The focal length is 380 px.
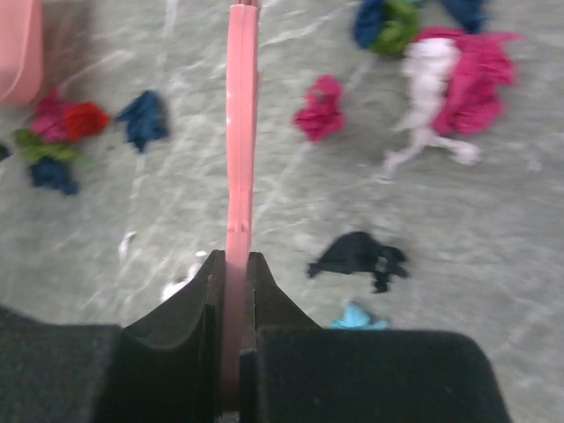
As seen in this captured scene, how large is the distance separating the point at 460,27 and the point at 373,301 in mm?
234

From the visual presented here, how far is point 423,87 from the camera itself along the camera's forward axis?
0.970 ft

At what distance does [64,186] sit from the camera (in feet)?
1.260

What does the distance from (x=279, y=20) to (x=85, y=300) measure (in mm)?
348

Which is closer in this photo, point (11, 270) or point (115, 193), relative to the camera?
point (115, 193)

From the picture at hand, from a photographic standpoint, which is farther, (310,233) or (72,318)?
(72,318)

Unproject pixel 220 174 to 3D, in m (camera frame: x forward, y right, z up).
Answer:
(0.363, -0.059, 0.036)

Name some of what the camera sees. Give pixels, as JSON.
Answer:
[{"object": "pink brush", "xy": [240, 132]}]

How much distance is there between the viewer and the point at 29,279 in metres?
0.417

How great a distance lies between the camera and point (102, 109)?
0.383 metres

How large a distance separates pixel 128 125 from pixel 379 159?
238 millimetres

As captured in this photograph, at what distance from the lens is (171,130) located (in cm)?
37.0

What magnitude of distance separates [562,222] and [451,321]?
0.113 metres

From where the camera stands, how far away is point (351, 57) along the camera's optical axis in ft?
1.091

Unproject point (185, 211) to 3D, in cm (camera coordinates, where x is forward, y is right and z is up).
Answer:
(37.2, -9.6, 0.0)

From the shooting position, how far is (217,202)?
36.4 cm

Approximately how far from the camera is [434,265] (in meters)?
0.329

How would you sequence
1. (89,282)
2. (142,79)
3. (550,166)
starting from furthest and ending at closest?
(89,282)
(142,79)
(550,166)
